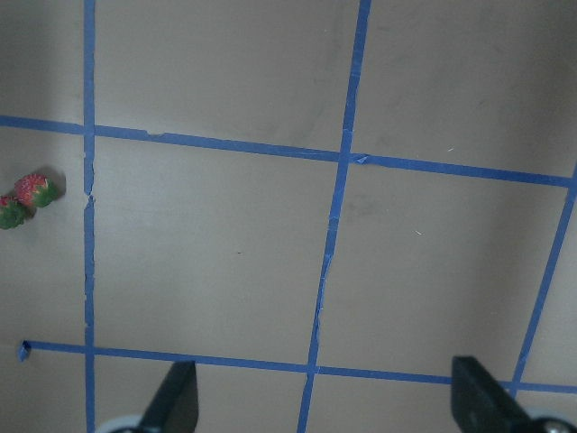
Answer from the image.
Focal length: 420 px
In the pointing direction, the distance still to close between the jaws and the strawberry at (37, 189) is 22.5 cm.
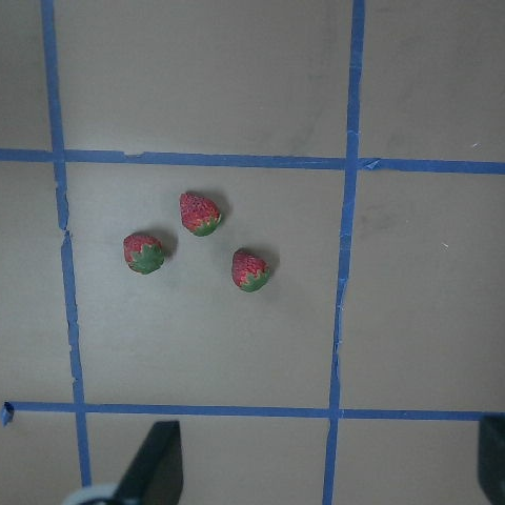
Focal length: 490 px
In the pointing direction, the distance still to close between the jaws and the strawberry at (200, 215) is 23.8 cm.
